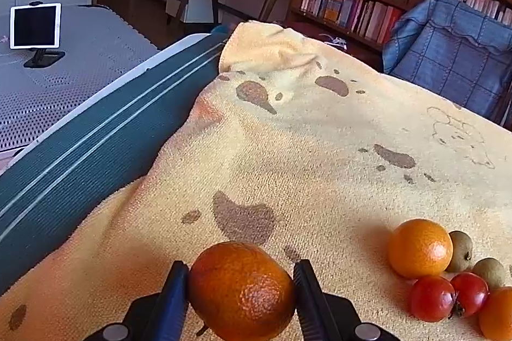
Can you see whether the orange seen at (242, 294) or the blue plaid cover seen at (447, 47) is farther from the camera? The blue plaid cover.
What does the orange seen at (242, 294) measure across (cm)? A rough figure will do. ~4 centimeters.
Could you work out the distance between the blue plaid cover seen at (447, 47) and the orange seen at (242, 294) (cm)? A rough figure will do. ~139 centimeters.
